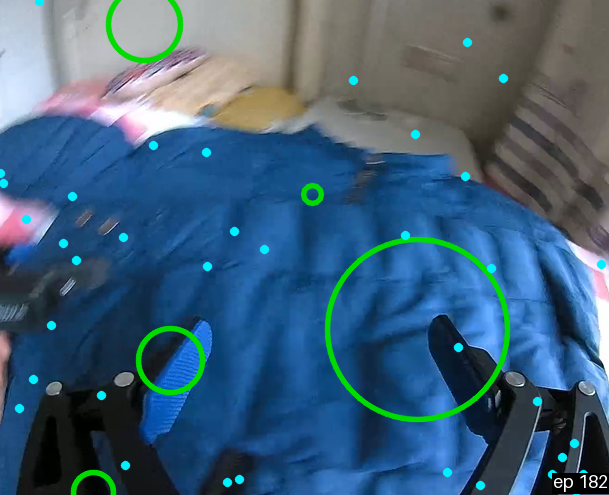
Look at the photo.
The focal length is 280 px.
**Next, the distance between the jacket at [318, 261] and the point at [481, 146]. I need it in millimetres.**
976 mm

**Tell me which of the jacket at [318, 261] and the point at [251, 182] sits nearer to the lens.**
the jacket at [318, 261]

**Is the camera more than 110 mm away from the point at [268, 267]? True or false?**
true

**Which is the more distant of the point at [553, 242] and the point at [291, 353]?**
the point at [553, 242]

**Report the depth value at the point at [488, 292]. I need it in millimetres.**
162 mm

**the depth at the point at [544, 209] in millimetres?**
504 mm

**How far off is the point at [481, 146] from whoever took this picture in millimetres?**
827 mm

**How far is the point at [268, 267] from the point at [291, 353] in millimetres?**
57 mm

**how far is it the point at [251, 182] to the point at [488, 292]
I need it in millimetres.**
207 mm

